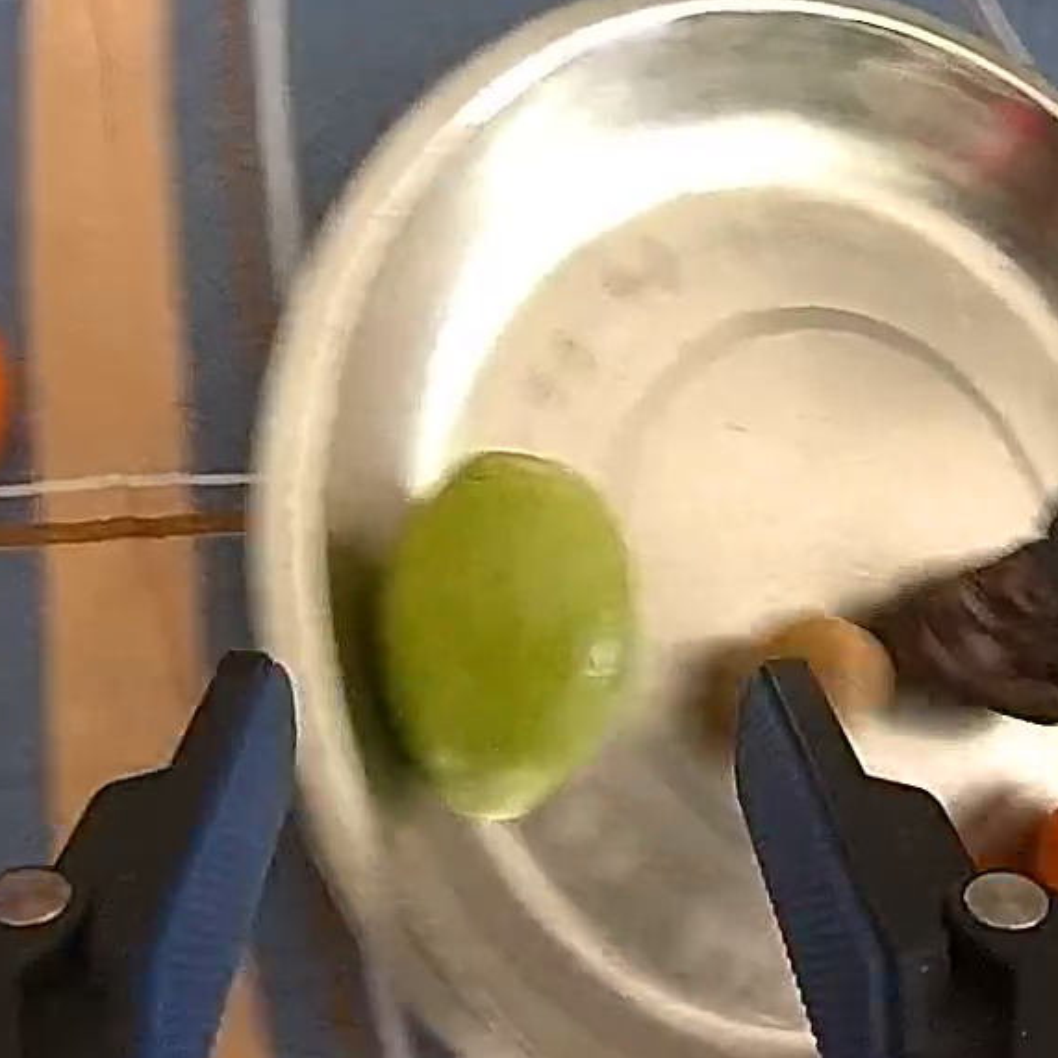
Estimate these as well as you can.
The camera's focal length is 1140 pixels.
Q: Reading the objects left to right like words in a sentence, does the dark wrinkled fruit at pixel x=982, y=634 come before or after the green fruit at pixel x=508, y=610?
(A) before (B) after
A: (B) after
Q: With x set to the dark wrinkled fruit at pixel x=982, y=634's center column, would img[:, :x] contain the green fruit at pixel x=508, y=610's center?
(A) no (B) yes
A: (B) yes
